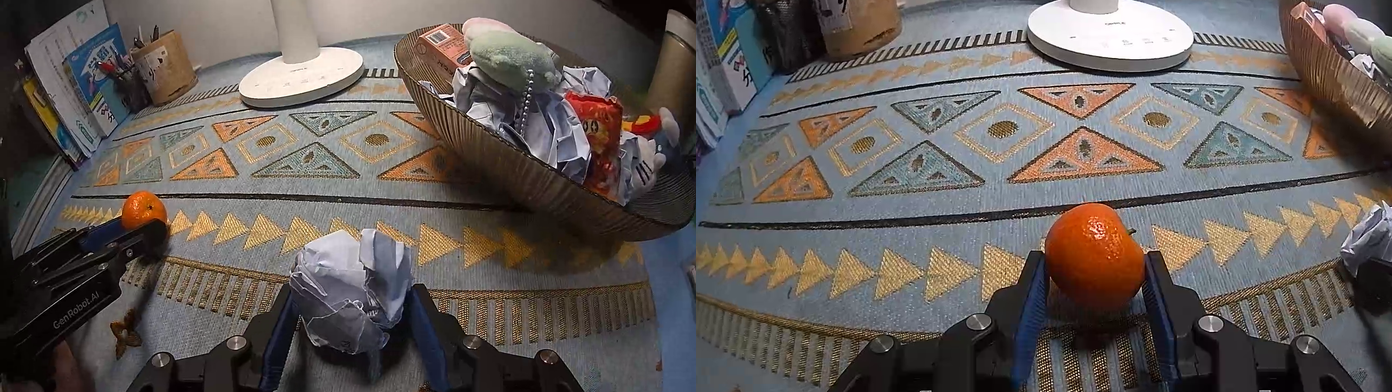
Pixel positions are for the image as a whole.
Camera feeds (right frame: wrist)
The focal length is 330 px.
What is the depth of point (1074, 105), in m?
0.218
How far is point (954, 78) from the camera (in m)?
0.235
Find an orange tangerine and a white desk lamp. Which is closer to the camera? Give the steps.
Orange tangerine: at (1095, 254), depth ≈ 10.0 cm
White desk lamp: at (1109, 30), depth ≈ 26.8 cm
Compare the depths: 10.0 < 26.8
Answer: orange tangerine
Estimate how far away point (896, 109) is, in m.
0.207
